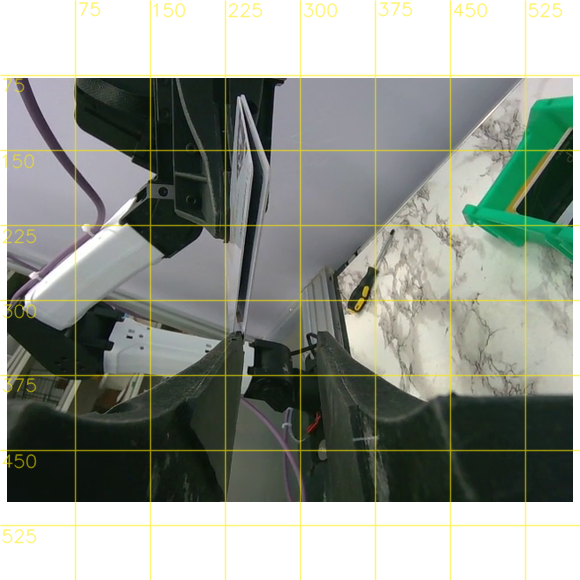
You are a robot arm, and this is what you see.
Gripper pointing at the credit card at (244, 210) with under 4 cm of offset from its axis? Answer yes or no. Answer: no
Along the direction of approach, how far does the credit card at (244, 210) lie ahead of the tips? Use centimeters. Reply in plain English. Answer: The along-axis distance from the fingertips to the credit card at (244, 210) works out to 1.0 cm.
